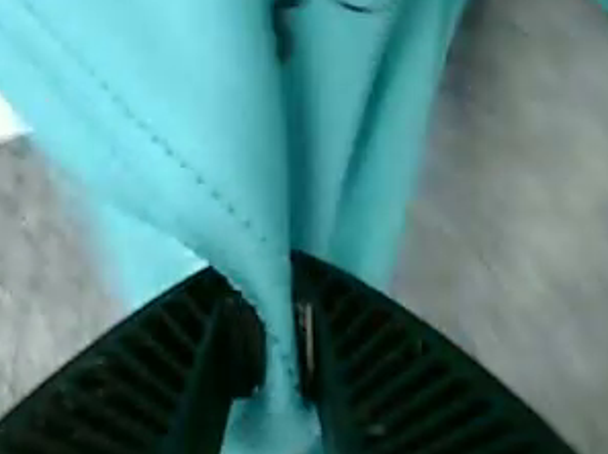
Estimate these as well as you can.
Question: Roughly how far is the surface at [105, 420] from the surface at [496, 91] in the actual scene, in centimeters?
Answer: About 16.6 centimeters apart.

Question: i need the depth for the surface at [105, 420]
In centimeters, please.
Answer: The camera is 9.9 centimeters from the surface at [105, 420].

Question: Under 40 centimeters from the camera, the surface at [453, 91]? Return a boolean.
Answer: true

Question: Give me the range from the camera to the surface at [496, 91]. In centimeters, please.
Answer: It's about 23.9 centimeters away.

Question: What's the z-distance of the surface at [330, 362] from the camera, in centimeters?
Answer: Looks like 11.1 centimeters.

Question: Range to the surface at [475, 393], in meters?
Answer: It's roughly 0.101 meters from the lens.

